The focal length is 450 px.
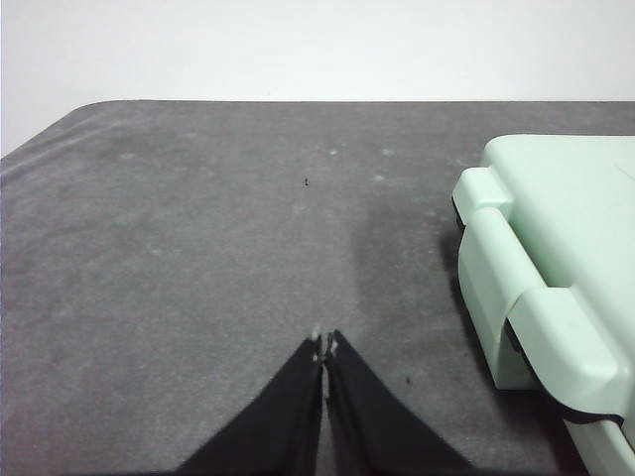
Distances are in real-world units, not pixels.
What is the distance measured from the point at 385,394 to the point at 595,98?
77.7cm

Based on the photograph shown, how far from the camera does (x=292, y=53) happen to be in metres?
0.66

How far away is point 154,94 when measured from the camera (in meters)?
0.69

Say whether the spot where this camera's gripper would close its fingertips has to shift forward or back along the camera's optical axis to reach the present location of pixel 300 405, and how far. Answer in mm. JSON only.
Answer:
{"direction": "back", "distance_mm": 40}

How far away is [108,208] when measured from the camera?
42.1 centimetres

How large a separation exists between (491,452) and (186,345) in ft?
0.59

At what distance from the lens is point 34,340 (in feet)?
0.93

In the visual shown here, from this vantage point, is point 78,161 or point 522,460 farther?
point 78,161

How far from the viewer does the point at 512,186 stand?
0.893 ft

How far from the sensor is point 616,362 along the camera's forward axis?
6.37 inches

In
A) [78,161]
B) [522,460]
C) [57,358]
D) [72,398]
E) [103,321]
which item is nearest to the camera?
[522,460]

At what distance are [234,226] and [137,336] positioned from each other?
0.14 metres

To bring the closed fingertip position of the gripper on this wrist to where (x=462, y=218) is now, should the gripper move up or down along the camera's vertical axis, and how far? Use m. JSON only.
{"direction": "up", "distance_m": 0.042}

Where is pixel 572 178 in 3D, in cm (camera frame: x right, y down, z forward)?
(14.5, -3.5, 26.5)

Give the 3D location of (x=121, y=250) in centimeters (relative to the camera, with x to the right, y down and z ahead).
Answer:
(-16.4, 1.0, 36.5)

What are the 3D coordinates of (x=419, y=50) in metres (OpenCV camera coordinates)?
(0.137, -0.274, 0.659)

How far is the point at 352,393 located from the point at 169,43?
68.8 cm

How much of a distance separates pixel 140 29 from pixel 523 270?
640mm

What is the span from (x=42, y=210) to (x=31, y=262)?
8.5 cm

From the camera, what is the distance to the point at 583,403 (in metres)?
0.17

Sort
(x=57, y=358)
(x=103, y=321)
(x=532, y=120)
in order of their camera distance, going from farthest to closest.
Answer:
(x=532, y=120) → (x=103, y=321) → (x=57, y=358)

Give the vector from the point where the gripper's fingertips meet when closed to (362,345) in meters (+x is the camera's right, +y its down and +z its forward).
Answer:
(0.022, 0.037, 0.155)

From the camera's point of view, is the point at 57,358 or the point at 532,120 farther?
the point at 532,120

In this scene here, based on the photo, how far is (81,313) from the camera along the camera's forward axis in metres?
0.30

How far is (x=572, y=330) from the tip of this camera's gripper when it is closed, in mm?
111

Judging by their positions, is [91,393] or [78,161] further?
[78,161]

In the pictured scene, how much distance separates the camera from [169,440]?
0.23 meters
